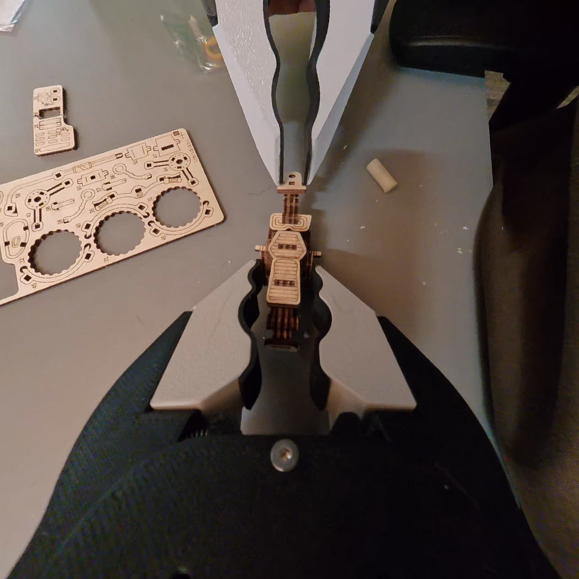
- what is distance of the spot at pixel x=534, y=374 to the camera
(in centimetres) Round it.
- 12cm.
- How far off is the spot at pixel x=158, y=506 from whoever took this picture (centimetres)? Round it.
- 4cm.
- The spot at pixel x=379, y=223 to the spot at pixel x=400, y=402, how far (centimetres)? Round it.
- 14cm.
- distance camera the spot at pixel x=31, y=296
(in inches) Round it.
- 6in.
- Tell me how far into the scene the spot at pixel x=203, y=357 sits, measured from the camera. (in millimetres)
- 76mm.
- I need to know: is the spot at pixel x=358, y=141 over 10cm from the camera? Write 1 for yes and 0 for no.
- 1
